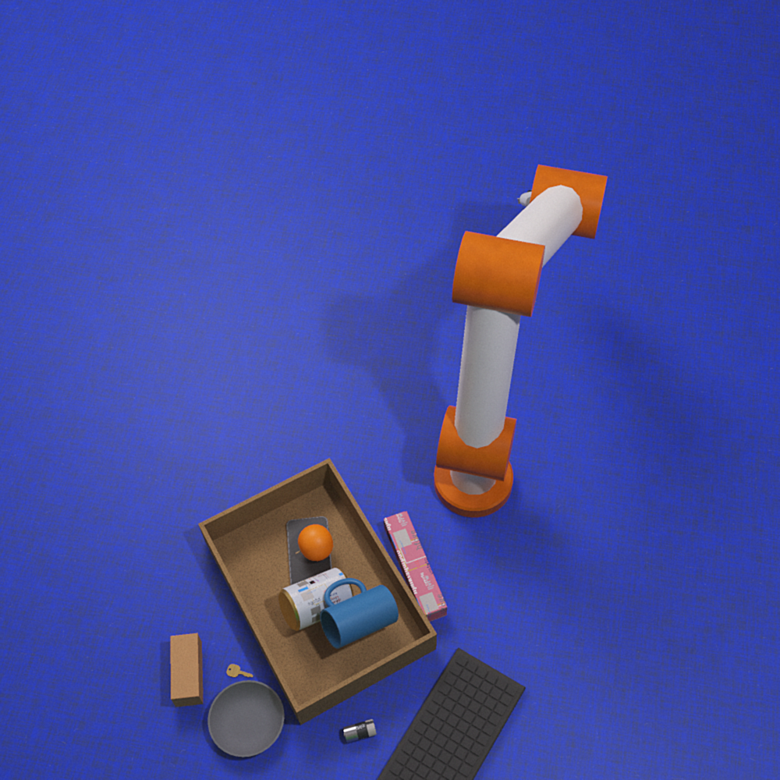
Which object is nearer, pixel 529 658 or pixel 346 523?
pixel 529 658

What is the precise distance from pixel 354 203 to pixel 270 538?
0.797 metres

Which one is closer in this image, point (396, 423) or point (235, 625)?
point (235, 625)

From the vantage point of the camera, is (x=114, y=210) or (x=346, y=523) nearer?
(x=346, y=523)

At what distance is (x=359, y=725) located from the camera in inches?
73.38

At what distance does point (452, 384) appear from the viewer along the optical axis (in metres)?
2.229

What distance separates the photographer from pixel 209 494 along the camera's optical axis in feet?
6.942

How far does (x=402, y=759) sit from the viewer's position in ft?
6.040

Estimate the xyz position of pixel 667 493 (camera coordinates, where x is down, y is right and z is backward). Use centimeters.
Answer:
(18.9, 50.7, -209.6)

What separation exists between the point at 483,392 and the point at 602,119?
1.024m

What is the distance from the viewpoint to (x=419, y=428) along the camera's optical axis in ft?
7.147

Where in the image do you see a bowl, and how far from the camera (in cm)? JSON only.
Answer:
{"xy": [246, 718], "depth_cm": 189.4}

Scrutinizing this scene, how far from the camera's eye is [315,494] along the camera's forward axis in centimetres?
210.8

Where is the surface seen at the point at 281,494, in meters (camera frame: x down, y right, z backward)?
(0.189, -0.196, -2.062)

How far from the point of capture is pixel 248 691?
1910mm

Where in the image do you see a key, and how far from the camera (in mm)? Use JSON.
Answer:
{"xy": [236, 671], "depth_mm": 1936}

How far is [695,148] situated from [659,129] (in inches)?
3.69

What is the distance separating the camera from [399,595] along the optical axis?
6.553ft

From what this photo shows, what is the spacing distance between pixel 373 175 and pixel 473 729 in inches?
48.18
